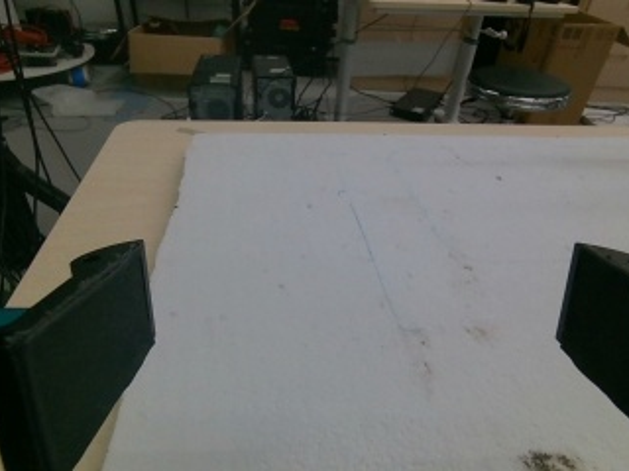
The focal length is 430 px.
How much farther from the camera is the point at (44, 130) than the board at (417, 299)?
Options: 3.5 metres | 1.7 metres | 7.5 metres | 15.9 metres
1.7 metres
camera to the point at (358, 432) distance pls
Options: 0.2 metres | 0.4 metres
0.2 metres
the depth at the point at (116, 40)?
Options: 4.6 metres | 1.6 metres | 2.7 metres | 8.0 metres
2.7 metres
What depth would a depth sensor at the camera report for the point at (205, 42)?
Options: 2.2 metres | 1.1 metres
2.2 metres
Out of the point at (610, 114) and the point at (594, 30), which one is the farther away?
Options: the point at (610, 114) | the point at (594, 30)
the point at (610, 114)
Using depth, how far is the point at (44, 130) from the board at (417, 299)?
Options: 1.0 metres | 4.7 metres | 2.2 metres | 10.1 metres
2.2 metres
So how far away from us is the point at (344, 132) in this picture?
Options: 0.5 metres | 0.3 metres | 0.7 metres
0.5 metres
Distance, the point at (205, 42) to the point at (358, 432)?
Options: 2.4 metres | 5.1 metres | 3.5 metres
2.4 metres
